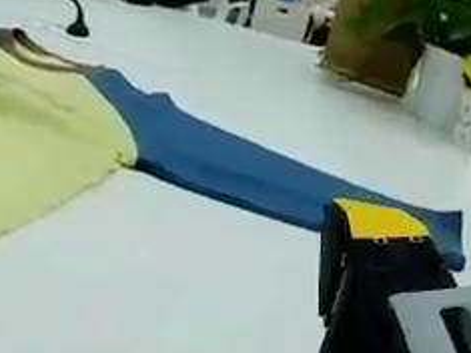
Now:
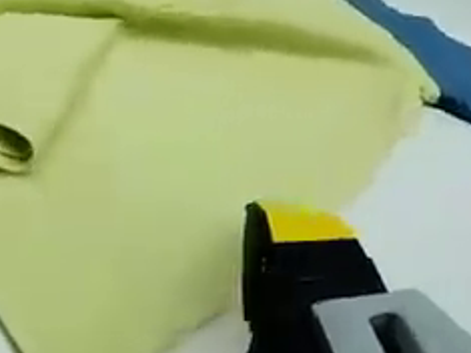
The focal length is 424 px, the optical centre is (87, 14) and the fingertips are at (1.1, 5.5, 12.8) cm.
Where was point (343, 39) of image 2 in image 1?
[70, 114]
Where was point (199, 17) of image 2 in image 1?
out of view
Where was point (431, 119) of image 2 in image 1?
[122, 178]
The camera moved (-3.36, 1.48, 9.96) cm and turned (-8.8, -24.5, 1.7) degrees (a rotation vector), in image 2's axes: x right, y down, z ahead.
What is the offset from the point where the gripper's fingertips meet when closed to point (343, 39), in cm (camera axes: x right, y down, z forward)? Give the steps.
Same point in image 1: (70, 114)
Lens distortion: too large to triangulate
Estimated depth ~ 24.7 cm
Right of the camera ~ 17.2 cm
Down from the camera ~ 1.6 cm
Offset = (right, down, depth) - fingertips = (17.2, 1.6, 24.7) - (1.1, 5.5, 12.8) = (16.1, -3.9, 11.9) cm
Is that point where the fingertips would close? no
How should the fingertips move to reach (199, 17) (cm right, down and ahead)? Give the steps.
Same point in image 1: out of view, so can't triangulate
Estimated depth ~ 25.7 cm
Right of the camera ~ 7.0 cm
Down from the camera ~ 0.1 cm
Offset = (right, down, depth) - fingertips = (7.0, 0.1, 25.7) - (1.1, 5.5, 12.8) = (5.9, -5.4, 12.9) cm
Is that point where the fingertips would close? no
